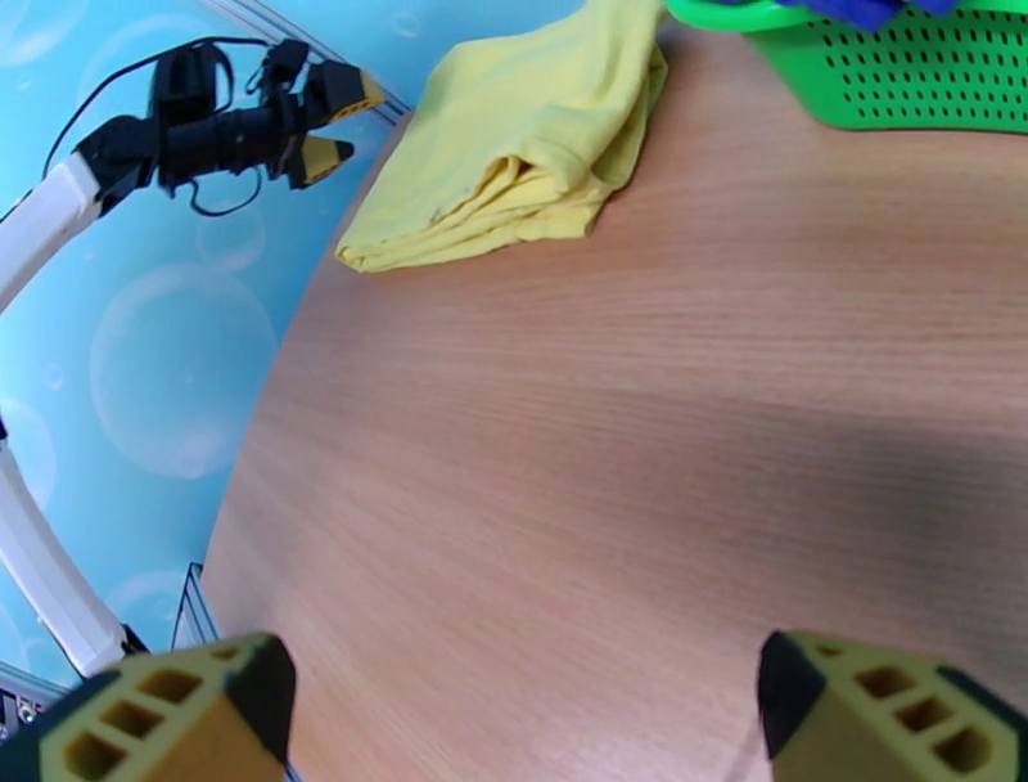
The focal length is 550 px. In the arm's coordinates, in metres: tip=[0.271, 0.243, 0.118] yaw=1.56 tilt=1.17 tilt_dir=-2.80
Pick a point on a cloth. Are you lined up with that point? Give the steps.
Cloth: at (526, 131)
Spot straight below the gripper: (730, 674)
Error right in the image ≈ -0.042 m
Error up in the image ≈ 0.298 m
Image right, in the arm's axes = (cos(yaw), sin(yaw)) = (cos(1.56), sin(1.56)) = (0.011, 1.000)
Image up, in the arm's axes = (-sin(yaw), cos(yaw)) = (-1.000, 0.011)
Move = error right · image right + error up · image up = -0.042 · (0.011, 1.000) + 0.298 · (-1.000, 0.011) = (-0.298, -0.039) m
Goal = tip + move = (0.271, 0.243) + (-0.298, -0.039) = (-0.027, 0.204) m
Length of the move = √((-0.298)² + (-0.039)²) = 0.301 m
Lined up (within 0.02 m)? 0.301 ≥ 0.02, so no
